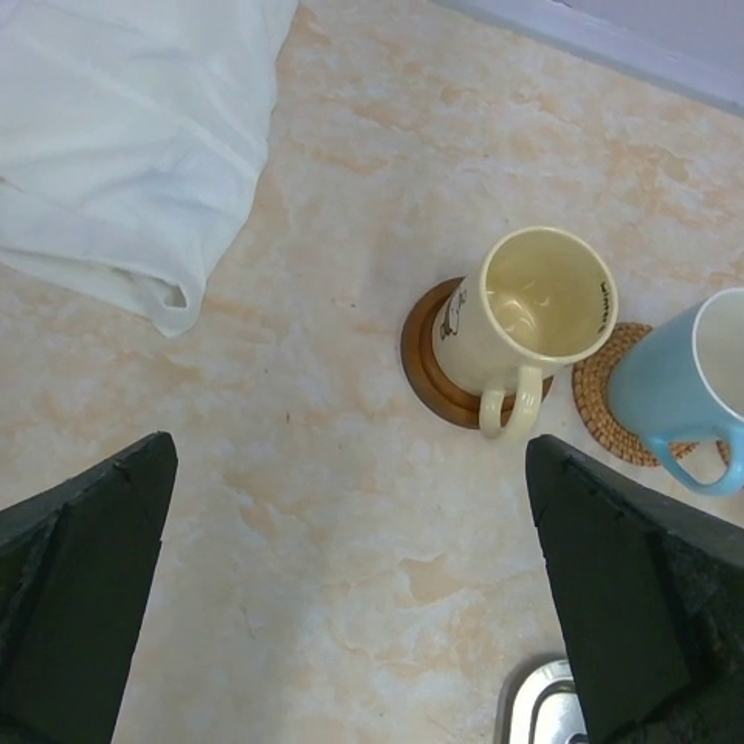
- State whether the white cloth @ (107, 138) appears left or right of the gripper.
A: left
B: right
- A
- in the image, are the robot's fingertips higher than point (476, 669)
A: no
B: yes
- B
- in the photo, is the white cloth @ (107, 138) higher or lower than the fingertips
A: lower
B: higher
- B
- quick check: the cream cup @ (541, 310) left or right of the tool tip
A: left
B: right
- B
